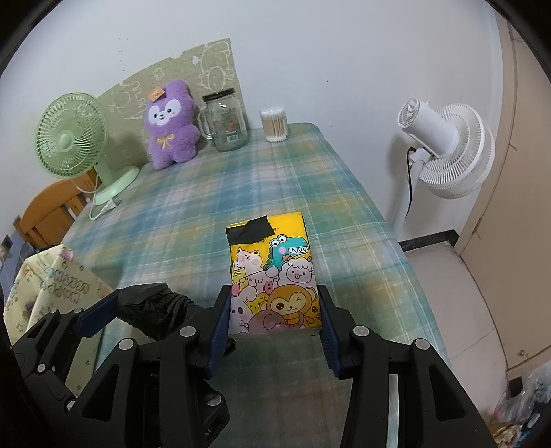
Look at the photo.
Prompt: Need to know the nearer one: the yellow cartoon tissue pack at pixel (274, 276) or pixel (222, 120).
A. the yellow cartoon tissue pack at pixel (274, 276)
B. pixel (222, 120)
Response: A.

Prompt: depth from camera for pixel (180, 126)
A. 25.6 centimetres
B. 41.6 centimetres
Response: B.

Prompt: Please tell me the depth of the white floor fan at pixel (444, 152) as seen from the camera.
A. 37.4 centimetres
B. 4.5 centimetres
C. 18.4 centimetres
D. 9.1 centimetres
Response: A.

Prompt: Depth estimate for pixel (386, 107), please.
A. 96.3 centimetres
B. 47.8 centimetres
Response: B.

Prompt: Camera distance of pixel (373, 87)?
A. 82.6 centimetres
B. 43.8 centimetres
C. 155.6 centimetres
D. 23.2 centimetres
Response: B.

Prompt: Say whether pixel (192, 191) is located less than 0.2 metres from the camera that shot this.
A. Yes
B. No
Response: B.

